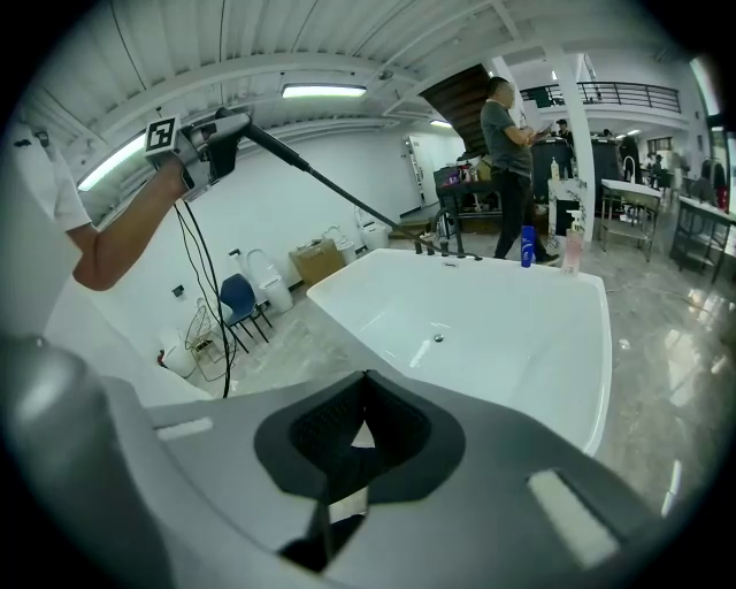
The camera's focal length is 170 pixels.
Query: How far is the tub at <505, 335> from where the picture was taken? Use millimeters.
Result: 773
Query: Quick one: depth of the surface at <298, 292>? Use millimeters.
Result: 2904
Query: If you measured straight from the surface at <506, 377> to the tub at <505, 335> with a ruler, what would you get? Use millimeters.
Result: 223
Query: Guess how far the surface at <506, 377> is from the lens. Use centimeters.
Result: 66.9
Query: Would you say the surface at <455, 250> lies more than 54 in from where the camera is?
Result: Yep.
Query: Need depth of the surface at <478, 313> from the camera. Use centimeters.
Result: 87.8
